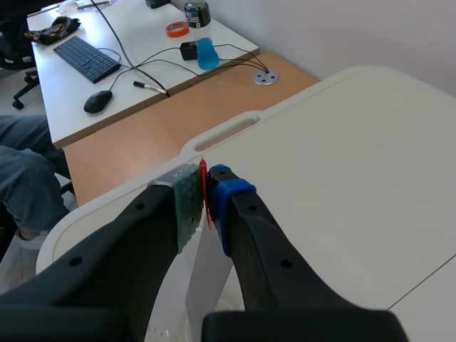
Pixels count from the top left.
Is the blue solution under 8 cm across? Return a boolean.
true
If the blue solution located at (x=208, y=57) marks the destination, how far should the metal plate located at (x=263, y=78) travel left/right, up/down and forward/back as the camera sees it? Give it in centimetres.
left 16.6 cm, up 8.2 cm, forward 4.8 cm
